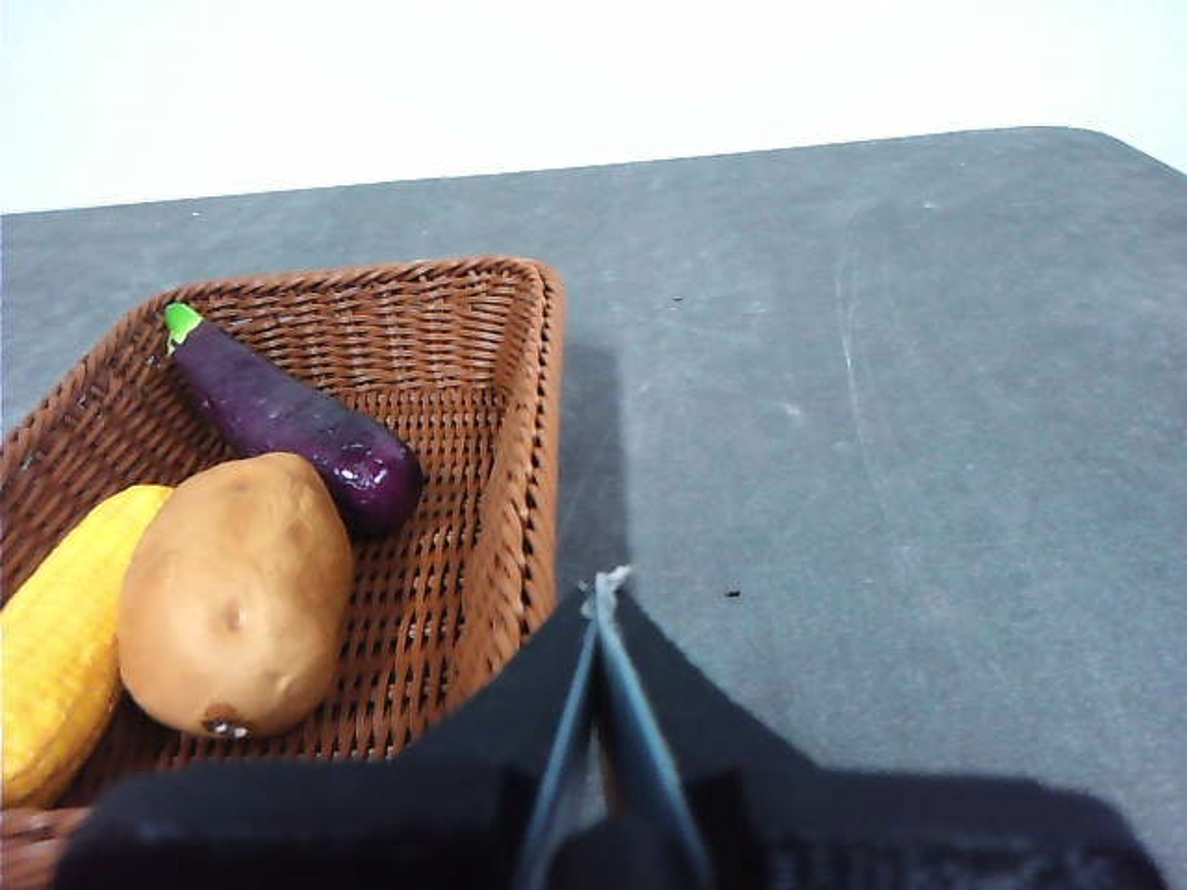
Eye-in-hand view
Question: Would pulling the potato toward the corn mean dragging it to the left in the image?
Answer: Yes

Question: If objects in the photo were listed from top to bottom, which of the eggplant or the potato would come later?
Answer: The potato

Question: Which direction should the corn be pushed, toward the camera or away from the camera, so it ends up the same distance from the lens as the eggplant?
Answer: Away from the camera

Question: To stack the corn on top of the potato, which way across the picture must the corn be moved, left or right?
Answer: Right

Question: Suppose a toy car drives from the eggplant straight to the photo's left side. Does it have to cross the middle of the photo?
Answer: No

Question: Which of the eggplant or the potato leaves more empty space between itself and the top of the image?
Answer: The potato

